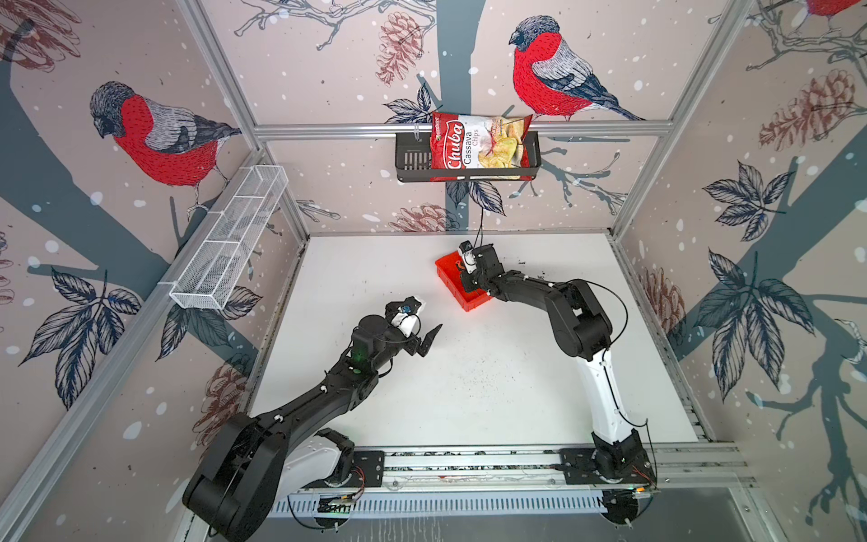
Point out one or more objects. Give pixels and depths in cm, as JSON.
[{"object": "red cassava chips bag", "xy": [459, 141], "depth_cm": 89.1}]
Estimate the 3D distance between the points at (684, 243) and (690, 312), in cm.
19.2
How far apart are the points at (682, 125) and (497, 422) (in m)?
0.96
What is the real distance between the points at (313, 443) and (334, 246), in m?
0.76
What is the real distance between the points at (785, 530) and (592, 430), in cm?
44.3
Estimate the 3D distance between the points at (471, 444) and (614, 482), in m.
0.32
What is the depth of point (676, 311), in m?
0.96
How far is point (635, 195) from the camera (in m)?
1.12
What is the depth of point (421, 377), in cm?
88.9
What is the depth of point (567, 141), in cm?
100.6
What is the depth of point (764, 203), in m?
0.68
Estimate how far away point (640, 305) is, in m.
1.06
